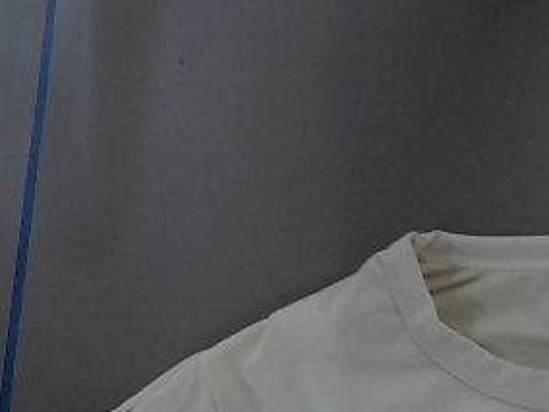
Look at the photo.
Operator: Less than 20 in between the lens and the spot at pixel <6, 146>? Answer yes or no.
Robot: No.
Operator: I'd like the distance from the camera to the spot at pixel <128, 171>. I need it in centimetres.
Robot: 56.0 cm.
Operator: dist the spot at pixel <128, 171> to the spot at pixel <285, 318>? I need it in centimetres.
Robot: 15.4 cm.
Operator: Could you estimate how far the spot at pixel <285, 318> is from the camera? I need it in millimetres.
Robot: 473 mm.
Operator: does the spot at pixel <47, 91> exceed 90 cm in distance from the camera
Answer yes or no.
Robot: No.
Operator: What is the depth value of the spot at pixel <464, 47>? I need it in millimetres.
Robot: 464 mm.
